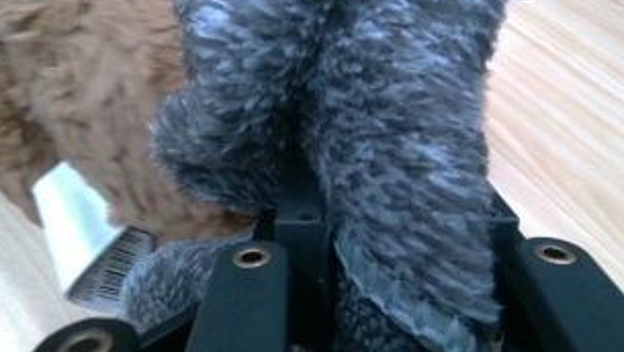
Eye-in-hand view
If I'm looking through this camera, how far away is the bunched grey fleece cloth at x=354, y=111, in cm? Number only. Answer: 8
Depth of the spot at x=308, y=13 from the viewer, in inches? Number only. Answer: 3
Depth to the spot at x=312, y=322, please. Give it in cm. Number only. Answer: 8
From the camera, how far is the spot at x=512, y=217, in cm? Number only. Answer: 8
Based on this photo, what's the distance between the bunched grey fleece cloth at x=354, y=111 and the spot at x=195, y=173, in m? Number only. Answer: 0.04
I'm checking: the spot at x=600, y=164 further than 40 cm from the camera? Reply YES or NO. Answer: NO
